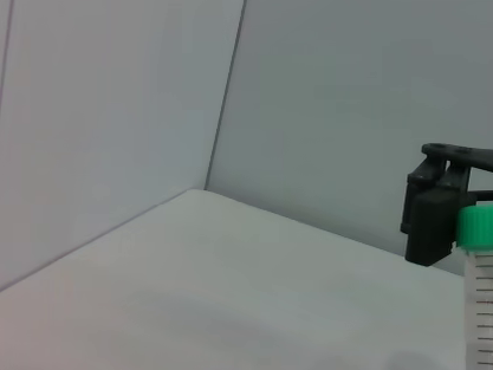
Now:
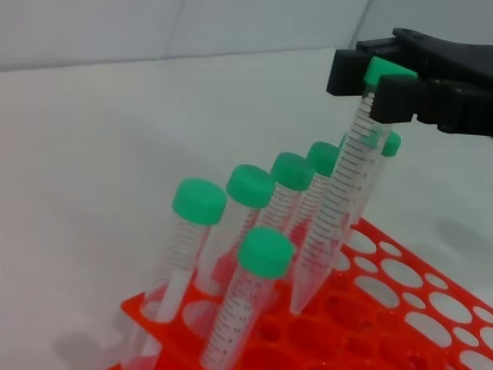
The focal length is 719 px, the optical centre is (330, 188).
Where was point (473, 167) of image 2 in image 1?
[396, 310]
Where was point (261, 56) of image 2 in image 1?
[107, 241]
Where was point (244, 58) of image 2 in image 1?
[85, 255]
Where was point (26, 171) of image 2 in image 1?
out of view
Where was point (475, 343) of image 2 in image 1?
out of view
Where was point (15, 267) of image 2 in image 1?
out of view
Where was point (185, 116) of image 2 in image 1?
out of view
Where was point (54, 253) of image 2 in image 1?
out of view
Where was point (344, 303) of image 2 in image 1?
out of view
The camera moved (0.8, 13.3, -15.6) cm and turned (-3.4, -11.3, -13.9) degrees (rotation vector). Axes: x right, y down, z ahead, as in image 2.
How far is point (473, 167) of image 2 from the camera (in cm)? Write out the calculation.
In image 1: (396, 310)
Lens distortion: small
With the camera's turn undone = (396, 310) rotated by (3.4, 11.3, 13.9) degrees = (513, 300)
Parallax in y = 300 - 167 = 133 px
Pixels from centre = 300 - 188 = 112 px
Depth = (focal length * move down - pixels from centre * move ahead) / parallax = (719 * 13.3 - 112 * (-15.6)) / 133 = (9562.7 - (-1747.2)) / 133 = 11309.9 / 133 = 85.0 cm
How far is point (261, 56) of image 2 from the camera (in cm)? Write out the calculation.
In image 1: (107, 241)
Lens distortion: small
With the camera's turn undone = (107, 241) rotated by (3.4, 11.3, 13.9) degrees = (253, 161)
Parallax in y = 161 - 56 = 105 px
Pixels from centre = 161 - 188 = -27 px
Depth = (focal length * move down - pixels from centre * move ahead) / parallax = (719 * 13.3 - (-27) * (-15.6)) / 105 = (9562.7 - 421.2) / 105 = 9141.5 / 105 = 87.1 cm
